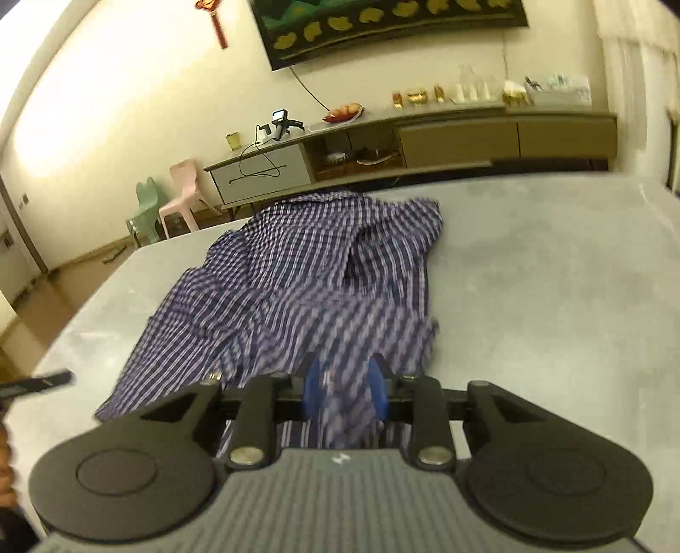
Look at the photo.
Input: When you look at this photo, can you tell me which of the two, the sideboard at (459, 141) or the grey table at (552, 264), is positioned farther away from the camera that took it? Answer in JSON.
Output: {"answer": "sideboard"}
Input: Find the depth of the spot at (568, 122). Give it in meters. Roughly is fine. Answer in JSON.
Output: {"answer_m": 1.0}
Input: How far away does the spot at (447, 152) sit from the point where this was shot, in meters? Roughly is fine. Answer in JSON.
Output: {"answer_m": 1.3}
